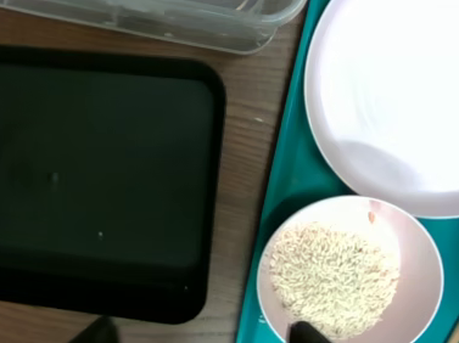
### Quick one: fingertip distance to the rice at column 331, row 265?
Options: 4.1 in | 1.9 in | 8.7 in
8.7 in

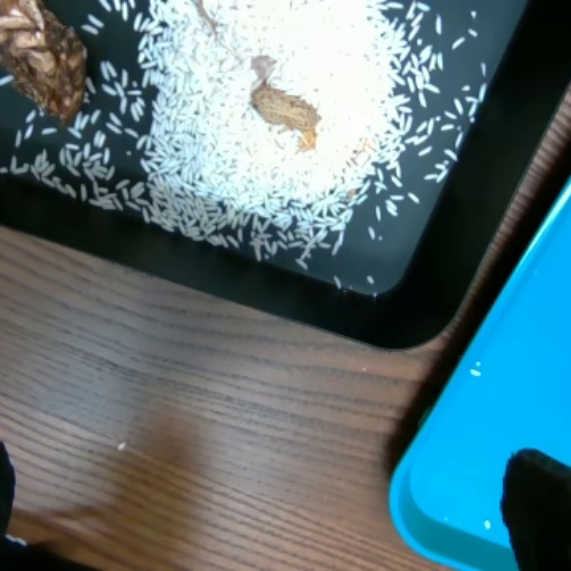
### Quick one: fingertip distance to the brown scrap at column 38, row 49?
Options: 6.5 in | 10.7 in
6.5 in

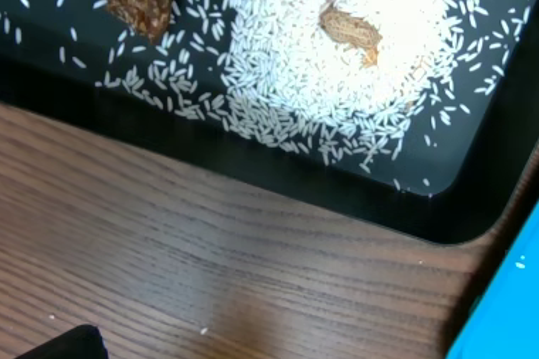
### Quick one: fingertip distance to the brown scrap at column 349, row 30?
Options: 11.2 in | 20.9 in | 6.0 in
6.0 in

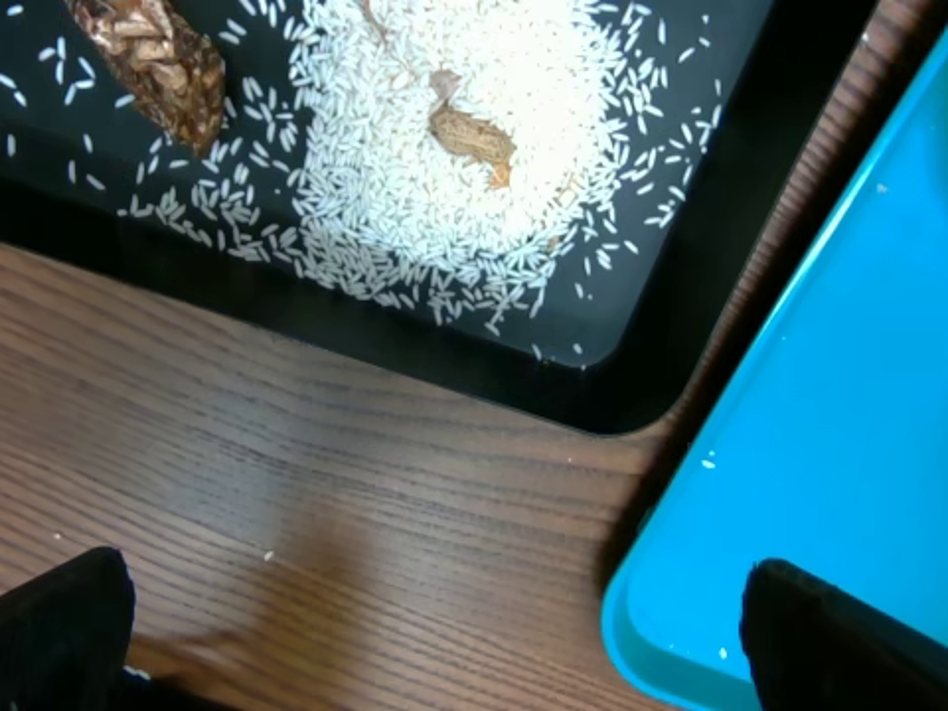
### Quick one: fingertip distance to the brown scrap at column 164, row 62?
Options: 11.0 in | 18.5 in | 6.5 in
6.5 in

